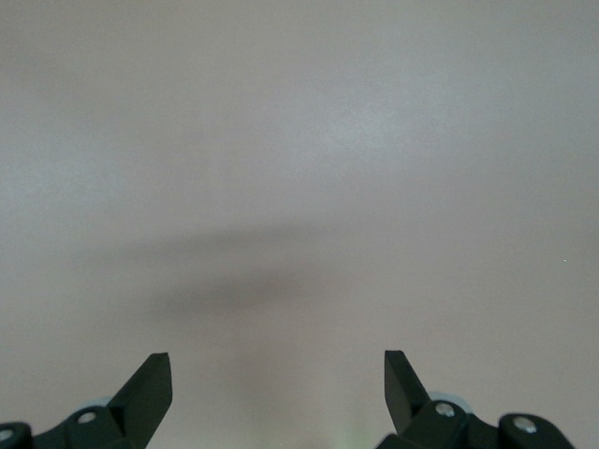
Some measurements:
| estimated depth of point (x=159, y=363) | 14.0 cm |
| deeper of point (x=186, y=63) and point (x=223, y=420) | point (x=223, y=420) |
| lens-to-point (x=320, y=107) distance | 57.8 cm |
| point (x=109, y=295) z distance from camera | 63.9 cm |
